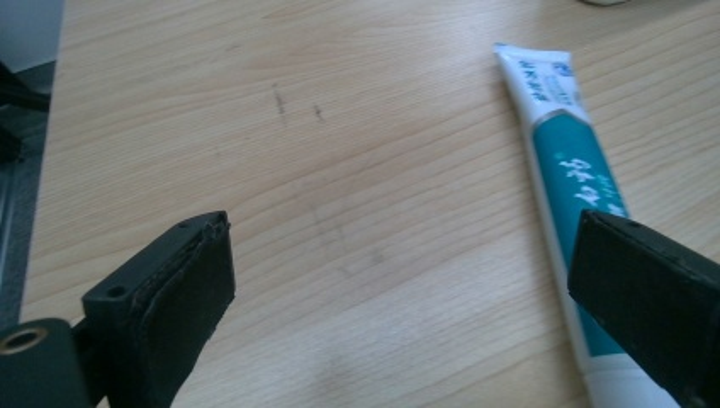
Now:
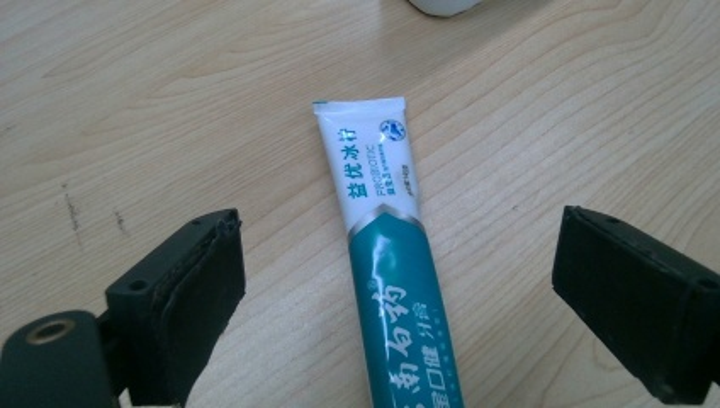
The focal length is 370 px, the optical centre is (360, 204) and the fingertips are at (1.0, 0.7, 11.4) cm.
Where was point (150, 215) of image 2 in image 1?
[343, 110]
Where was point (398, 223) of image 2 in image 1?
[576, 122]
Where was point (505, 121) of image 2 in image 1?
[663, 80]
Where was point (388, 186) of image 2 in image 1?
[564, 99]
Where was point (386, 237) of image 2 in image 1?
[567, 128]
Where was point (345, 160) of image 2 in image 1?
[527, 78]
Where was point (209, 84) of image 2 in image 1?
[396, 32]
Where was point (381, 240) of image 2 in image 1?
[564, 129]
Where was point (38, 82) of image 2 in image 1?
[258, 20]
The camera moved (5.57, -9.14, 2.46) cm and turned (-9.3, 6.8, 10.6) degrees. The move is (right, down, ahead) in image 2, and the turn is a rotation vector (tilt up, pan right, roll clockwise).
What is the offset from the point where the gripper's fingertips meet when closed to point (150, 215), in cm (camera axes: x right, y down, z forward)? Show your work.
Match in image 1: (343, 110)
Lens distortion: small
With the camera's turn undone = (343, 110) rotated by (9.3, -6.8, -10.6) degrees = (272, 50)
Shift in y = 50 − 215 = -165 px
Pixels from centre = 50 − 204 = -154 px
Depth = (focal length × move down − pixels from centre × move ahead) ÷ shift = (370 × (-9.14) − (-154) × 2.46) ÷ (-165) = (-3381.8 − (-378.84)) ÷ (-165) = -3002.96 ÷ (-165) = 18.2 cm
Right of the camera = (x − centre x) × depth ÷ focal length = (150 − 360) × 18.2 ÷ 370 = -10.3 cm
Down from the camera = (y − centre y) × depth ÷ focal length = (215 − 204) × 18.2 ÷ 370 = 0.5 cm
From the fingertips = (right, down, depth) − fingertips = (-10.3, 0.5, 18.2) − (1.0, 0.7, 11.4) = (-11.3, -0.2, 6.8) cm
Between the fingers? no
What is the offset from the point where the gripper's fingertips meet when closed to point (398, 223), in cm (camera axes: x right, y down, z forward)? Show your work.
Match in image 1: (576, 122)
Lens distortion: small
With the camera's turn undone = (576, 122) rotated by (9.3, -6.8, -10.6) degrees = (507, 28)
Shift in y = 28 − 223 = -195 px
Pixels from centre = 28 − 204 = -176 px
Depth = (focal length × move down − pixels from centre × move ahead) ÷ shift = (370 × (-9.14) − (-176) × 2.46) ÷ (-195) = (-3381.8 − (-432.96)) ÷ (-195) = -2948.84 ÷ (-195) = 15.1 cm
Right of the camera = (x − centre x) × depth ÷ focal length = (398 − 360) × 15.1 ÷ 370 = 1.6 cm
Down from the camera = (y − centre y) × depth ÷ focal length = (223 − 204) × 15.1 ÷ 370 = 0.8 cm
From the fingertips = (right, down, depth) − fingertips = (1.6, 0.8, 15.1) − (1.0, 0.7, 11.4) = (0.6, 0.1, 3.7) cm
Between the fingers? no
